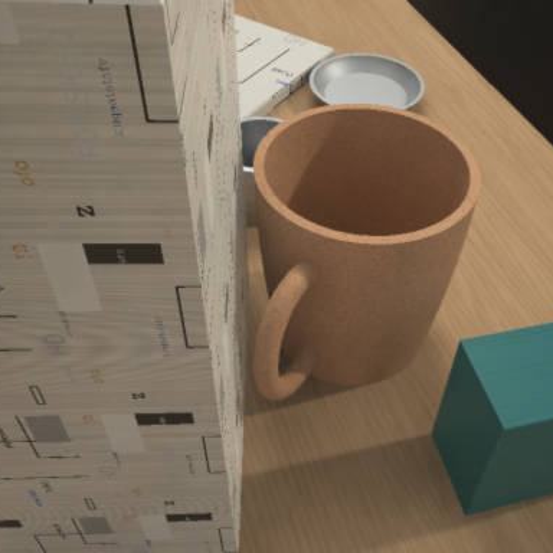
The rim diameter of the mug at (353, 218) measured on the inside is 9 centimetres.
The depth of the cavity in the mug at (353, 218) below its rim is 10 centimetres.
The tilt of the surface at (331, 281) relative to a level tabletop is 88 deg.
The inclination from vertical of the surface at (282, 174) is 2 deg.
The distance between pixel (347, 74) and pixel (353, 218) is 22 centimetres.
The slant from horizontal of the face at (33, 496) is 90 deg.
